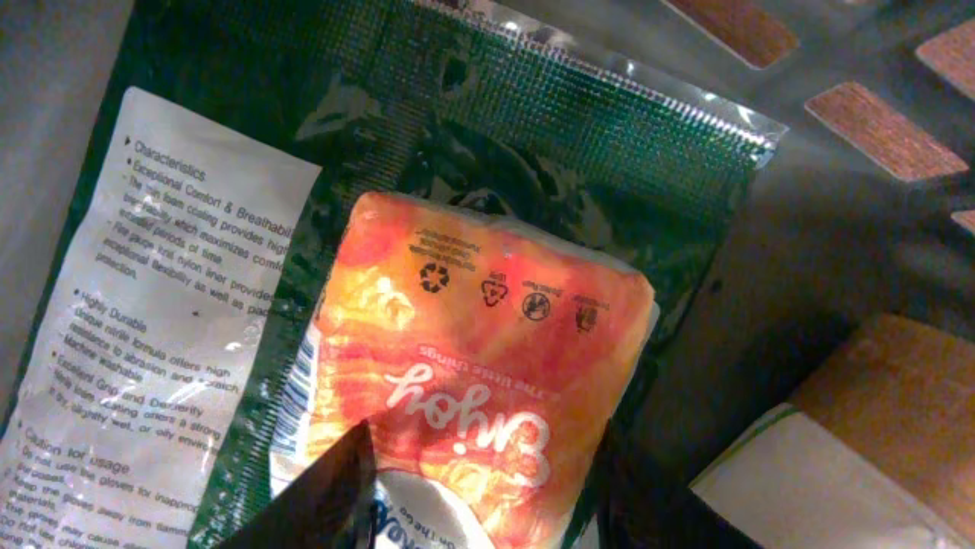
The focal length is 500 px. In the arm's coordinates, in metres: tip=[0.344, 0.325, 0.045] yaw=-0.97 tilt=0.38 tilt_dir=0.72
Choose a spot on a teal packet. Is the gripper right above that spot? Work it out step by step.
Teal packet: pixel (285, 105)
Where the gripper would land: (484, 450)
Error right in the image ≈ -0.043 m
Error up in the image ≈ 0.068 m
Image right, in the arm's axes = (cos(yaw), sin(yaw)) = (cos(-0.97), sin(-0.97)) = (0.565, -0.825)
Image up, in the arm's axes = (-sin(yaw), cos(yaw)) = (0.825, 0.565)
Move = error right · image right + error up · image up = -0.043 · (0.565, -0.825) + 0.068 · (0.825, 0.565) = (0.032, 0.074) m
Goal = tip + move = (0.344, 0.325) + (0.032, 0.074) = (0.376, 0.399) m
Distance to move = √(0.032² + 0.074²) = 0.081 m
Lined up (within 0.02 m)? 0.081 ≥ 0.02, so no
